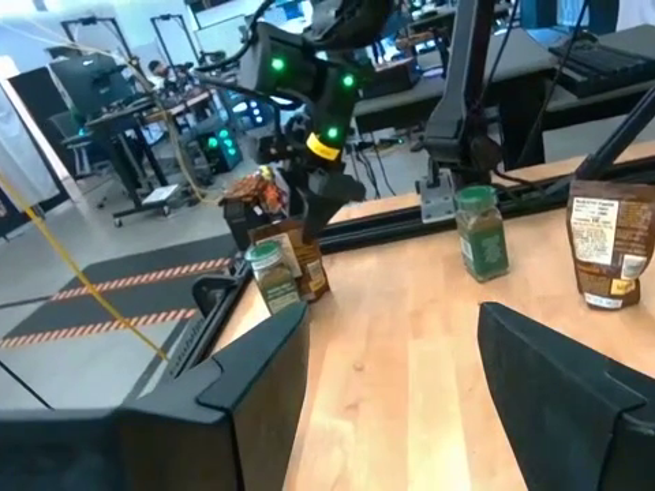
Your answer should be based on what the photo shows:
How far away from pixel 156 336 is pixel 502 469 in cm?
225.8

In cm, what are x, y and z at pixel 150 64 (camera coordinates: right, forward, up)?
(-174.0, 448.8, 178.8)

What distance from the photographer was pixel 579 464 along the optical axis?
0.066 meters

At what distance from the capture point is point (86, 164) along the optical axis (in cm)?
520.7

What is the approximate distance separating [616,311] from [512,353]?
0.408 m

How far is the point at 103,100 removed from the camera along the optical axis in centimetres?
401.9

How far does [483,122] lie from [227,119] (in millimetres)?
4759

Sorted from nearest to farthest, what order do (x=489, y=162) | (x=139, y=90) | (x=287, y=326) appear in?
(x=287, y=326), (x=489, y=162), (x=139, y=90)

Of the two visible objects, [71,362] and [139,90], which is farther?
[139,90]

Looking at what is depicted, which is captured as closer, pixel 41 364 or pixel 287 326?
pixel 287 326

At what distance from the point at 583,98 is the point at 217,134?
431.0cm

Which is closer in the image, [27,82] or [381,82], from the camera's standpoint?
[381,82]

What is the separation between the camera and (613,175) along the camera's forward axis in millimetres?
613

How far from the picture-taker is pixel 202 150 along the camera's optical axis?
4.737 metres

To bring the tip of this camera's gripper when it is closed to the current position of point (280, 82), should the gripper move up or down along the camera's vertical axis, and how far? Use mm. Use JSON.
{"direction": "up", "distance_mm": 184}

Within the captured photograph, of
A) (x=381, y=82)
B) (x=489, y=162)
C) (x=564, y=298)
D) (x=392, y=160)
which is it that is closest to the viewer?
(x=564, y=298)

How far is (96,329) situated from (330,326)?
2.473m

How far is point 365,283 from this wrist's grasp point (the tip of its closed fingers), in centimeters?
49.4

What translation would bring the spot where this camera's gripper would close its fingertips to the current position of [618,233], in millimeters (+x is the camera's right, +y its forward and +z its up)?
(253, 283, 31)

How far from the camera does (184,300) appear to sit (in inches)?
101.08

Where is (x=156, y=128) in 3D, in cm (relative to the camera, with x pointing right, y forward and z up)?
(-180.1, 479.4, 123.2)

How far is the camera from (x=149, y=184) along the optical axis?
4.625 m

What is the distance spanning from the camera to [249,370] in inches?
2.80

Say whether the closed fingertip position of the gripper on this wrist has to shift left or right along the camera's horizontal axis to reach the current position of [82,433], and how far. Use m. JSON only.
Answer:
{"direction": "left", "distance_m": 0.037}

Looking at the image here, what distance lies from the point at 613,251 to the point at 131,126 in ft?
14.203

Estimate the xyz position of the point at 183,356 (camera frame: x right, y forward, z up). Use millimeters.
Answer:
(-174, 548, -136)

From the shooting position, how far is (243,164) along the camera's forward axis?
4884mm
